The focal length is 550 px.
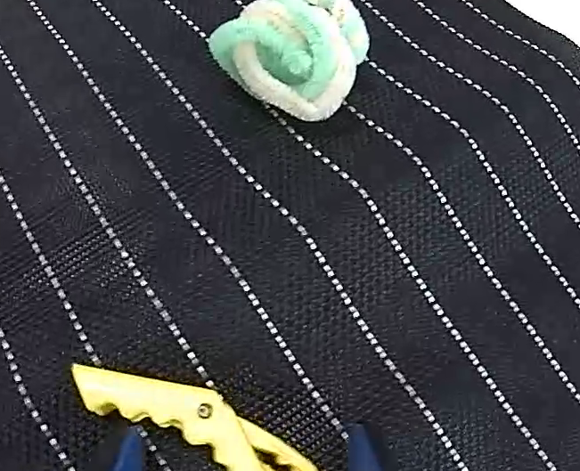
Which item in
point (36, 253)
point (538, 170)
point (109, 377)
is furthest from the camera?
point (538, 170)

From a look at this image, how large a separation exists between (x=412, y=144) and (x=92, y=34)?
114 millimetres

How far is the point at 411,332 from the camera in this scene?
136 millimetres

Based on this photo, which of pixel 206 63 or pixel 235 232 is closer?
pixel 235 232

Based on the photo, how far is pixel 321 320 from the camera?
0.442ft

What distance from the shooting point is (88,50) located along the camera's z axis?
17.2 centimetres

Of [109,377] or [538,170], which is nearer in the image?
[109,377]

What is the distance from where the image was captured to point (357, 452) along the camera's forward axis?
0.106 meters

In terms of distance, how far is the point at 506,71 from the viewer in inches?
6.97

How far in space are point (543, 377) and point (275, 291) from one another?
0.076 metres

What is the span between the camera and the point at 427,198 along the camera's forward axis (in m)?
0.151

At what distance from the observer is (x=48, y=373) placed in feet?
0.405

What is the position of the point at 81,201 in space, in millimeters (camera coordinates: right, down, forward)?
(-58, -10, 146)

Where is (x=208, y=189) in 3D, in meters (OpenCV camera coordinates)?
(-0.022, -0.013, 0.149)

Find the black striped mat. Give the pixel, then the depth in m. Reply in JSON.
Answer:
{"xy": [64, 169], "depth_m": 0.150}

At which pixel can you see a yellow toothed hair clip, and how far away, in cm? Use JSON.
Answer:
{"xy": [242, 454], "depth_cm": 11.4}

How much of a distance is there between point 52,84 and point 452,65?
13.3 cm

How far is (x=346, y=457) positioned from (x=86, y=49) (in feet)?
0.497

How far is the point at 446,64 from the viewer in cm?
17.7
